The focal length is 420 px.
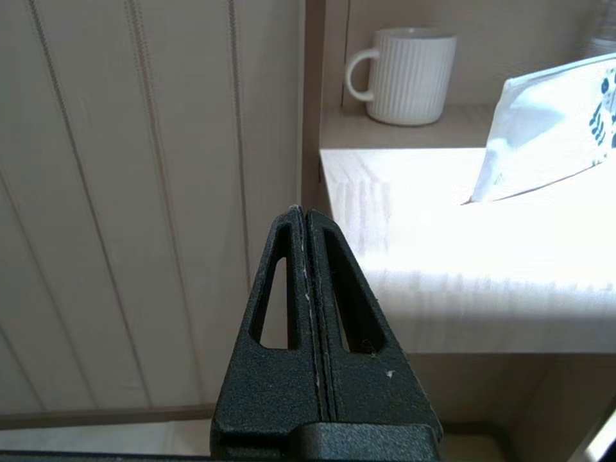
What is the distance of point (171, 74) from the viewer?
0.53 meters

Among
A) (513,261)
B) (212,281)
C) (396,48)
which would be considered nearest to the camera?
(513,261)

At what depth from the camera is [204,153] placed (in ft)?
1.98

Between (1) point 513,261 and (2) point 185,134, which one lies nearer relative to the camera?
(1) point 513,261

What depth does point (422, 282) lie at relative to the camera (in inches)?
11.60

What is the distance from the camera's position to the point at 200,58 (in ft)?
1.72

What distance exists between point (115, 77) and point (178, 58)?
0.09m

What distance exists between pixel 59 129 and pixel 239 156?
0.842 feet

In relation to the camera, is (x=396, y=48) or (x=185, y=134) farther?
(x=185, y=134)

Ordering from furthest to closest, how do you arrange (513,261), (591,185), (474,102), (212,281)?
(212,281) → (474,102) → (591,185) → (513,261)

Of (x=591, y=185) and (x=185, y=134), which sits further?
(x=185, y=134)

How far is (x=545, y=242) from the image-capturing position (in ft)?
0.98

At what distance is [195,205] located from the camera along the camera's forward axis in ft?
2.15

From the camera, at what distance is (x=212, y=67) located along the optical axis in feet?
1.75

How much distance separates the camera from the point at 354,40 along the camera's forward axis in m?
0.52

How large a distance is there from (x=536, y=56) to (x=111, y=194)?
61.7 centimetres

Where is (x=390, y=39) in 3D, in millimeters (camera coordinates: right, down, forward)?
(88, -209, 468)

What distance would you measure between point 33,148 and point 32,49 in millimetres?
143

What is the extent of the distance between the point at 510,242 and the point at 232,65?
399 millimetres

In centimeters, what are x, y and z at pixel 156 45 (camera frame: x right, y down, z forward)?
(-19.0, -23.3, 51.0)

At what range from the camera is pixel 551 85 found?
35.7 cm

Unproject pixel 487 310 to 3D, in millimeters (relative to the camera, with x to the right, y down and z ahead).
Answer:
(125, 56, 306)

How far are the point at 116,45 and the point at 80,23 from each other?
46 mm
